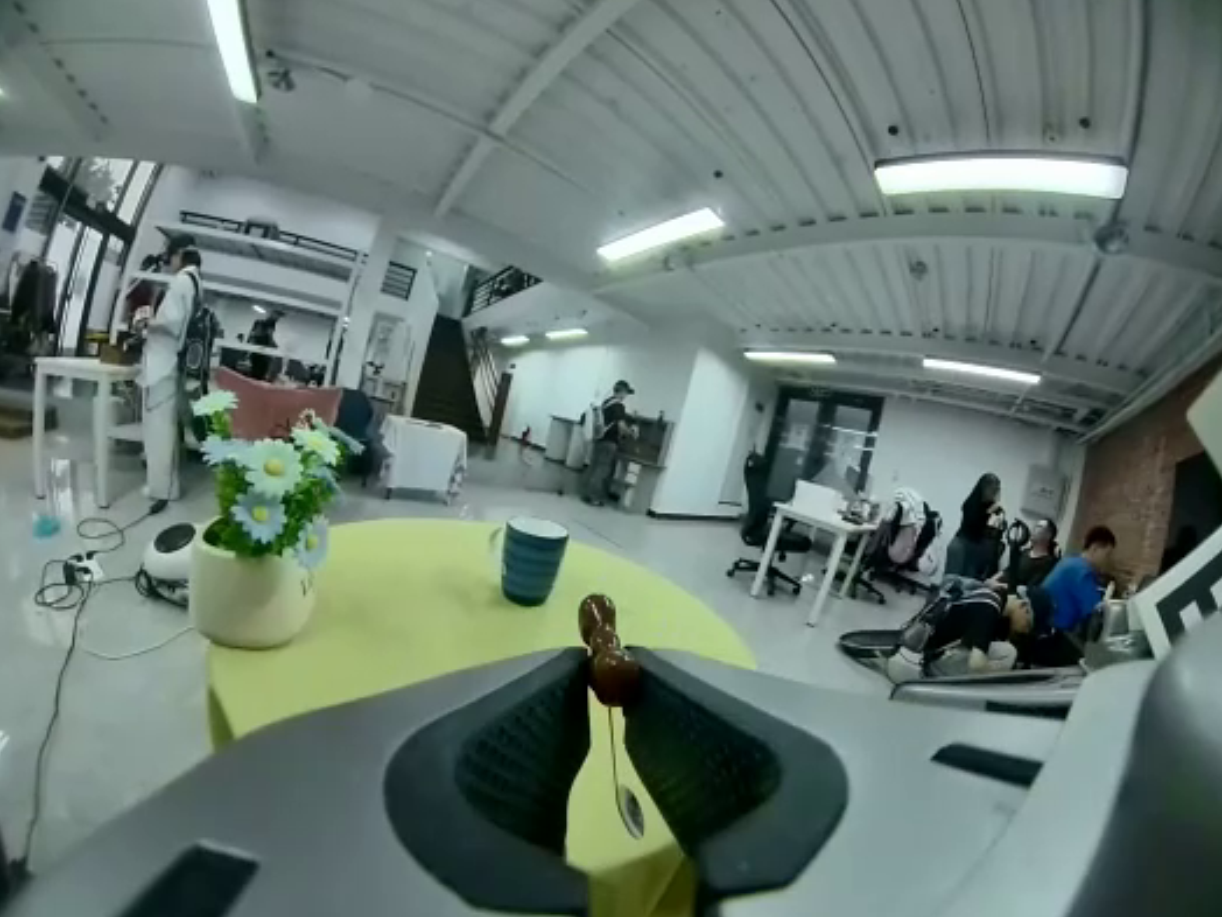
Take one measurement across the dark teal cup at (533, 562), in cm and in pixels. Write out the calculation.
Physical size ~ 6.7 cm
Opposite edges: (503, 556), (558, 568)
Size in pixels = sqrt((558 - 503)**2 + (568 - 556)**2) = 56 px
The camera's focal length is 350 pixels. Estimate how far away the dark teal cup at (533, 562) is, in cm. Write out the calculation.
Distance = focal length * physical size / size in pixels = 350 * 6.7 / 56 = 41.9 cm
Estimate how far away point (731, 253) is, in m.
2.90
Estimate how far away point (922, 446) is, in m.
4.20
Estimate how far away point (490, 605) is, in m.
0.40
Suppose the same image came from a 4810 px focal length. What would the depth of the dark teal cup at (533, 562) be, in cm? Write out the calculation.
Distance = focal length * physical size / size in pixels = 4810 * 6.7 / 56 = 575.5 cm
